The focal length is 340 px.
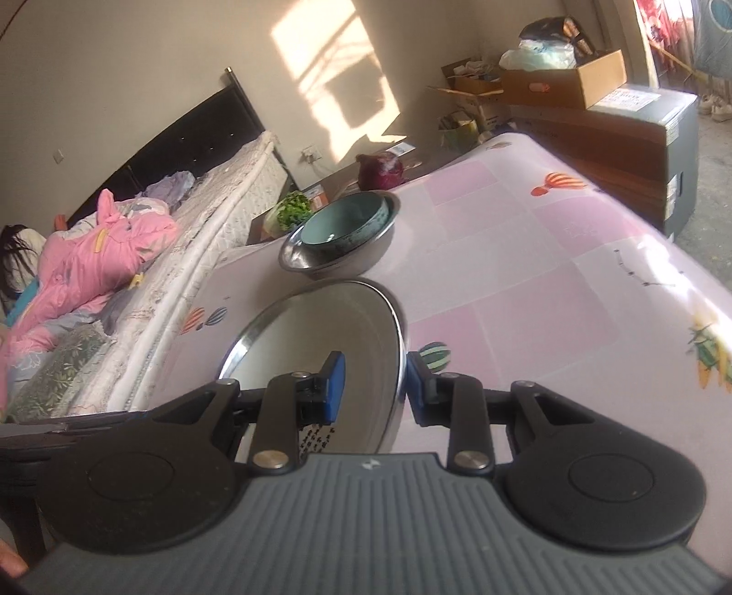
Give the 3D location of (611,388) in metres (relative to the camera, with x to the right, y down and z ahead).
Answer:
(0.161, 0.074, 0.180)

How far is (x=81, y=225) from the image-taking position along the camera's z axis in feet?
3.449

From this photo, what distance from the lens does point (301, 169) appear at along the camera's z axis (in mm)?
1928

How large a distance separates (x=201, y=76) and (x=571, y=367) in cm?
209.8

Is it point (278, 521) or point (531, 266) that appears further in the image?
point (531, 266)

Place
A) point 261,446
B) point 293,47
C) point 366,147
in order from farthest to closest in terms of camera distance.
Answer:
point 366,147, point 293,47, point 261,446

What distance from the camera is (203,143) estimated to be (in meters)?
1.707

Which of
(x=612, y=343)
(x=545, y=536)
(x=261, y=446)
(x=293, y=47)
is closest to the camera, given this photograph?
(x=545, y=536)

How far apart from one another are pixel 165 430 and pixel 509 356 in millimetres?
238

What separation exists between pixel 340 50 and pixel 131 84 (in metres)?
1.303

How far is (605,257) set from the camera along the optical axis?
0.858ft

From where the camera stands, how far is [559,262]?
28.7 centimetres

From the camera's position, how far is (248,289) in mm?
513

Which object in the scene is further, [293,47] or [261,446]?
[293,47]

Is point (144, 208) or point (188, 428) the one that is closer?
point (188, 428)

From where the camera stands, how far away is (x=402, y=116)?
1.804 m

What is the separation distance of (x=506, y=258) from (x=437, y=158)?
1.590ft

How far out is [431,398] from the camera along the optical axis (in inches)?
3.68

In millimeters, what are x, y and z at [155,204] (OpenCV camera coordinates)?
(-806, -275, 1073)

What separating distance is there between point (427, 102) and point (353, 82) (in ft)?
1.428

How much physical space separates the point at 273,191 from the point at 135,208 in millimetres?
677

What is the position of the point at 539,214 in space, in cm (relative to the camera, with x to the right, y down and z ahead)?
(19.0, -7.2, 35.0)

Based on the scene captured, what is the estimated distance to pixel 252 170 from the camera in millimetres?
1286
